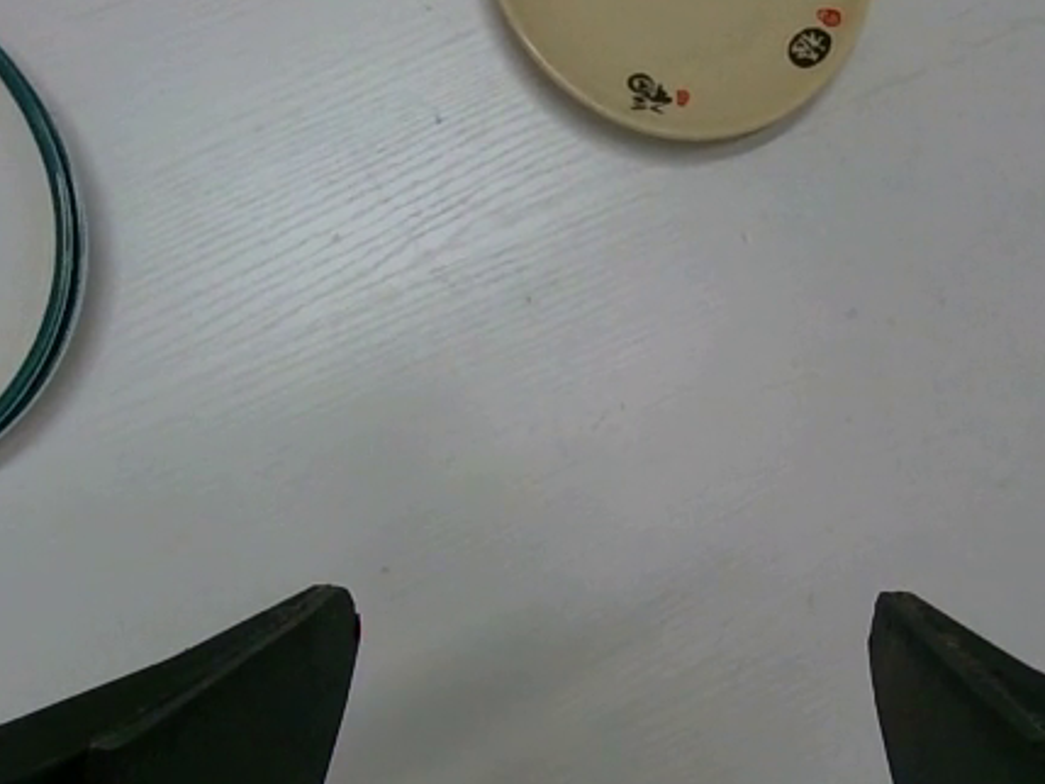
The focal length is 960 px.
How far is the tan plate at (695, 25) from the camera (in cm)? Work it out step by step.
Physical size ≈ 13.6 cm
Opposite edges: (512, 25), (861, 25)
Apparent size = 861 - 512 = 349 px
Distance = focal length × physical size / apparent size = 960 × 13.6 / 349 = 37.4 cm
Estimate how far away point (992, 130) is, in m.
0.40
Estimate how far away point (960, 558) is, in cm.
41.3
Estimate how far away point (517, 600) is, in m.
0.37
